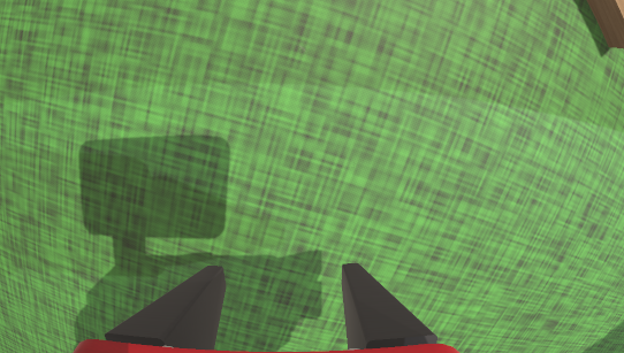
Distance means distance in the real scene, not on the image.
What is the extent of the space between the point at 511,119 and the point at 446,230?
55 millimetres

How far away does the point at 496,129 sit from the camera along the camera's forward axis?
134mm

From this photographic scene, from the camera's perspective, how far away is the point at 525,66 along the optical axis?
0.413ft

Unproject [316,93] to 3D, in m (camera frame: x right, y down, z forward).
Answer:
(0.002, -0.030, 0.129)

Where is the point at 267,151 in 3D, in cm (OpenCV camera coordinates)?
(-1.6, -0.9, 13.5)

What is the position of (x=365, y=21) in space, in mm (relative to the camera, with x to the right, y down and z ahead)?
(19, -55, 121)

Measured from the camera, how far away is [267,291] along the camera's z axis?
0.155m

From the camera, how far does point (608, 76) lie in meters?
0.126

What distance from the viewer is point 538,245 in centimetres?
15.3

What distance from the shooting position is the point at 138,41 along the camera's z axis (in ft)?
0.392

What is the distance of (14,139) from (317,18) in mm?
143

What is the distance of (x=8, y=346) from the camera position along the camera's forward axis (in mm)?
171

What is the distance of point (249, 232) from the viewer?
0.146m

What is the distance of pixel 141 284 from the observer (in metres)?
0.153

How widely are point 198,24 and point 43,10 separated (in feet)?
0.237
